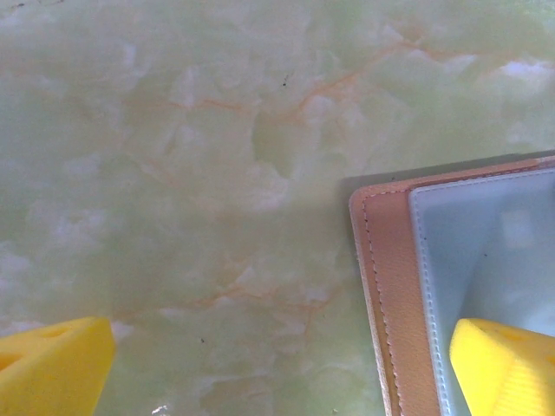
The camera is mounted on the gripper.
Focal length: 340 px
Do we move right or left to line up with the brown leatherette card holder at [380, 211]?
right

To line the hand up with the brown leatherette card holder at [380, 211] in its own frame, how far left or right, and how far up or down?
30 mm right; 21 mm up

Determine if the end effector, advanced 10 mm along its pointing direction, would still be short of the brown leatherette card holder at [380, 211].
yes

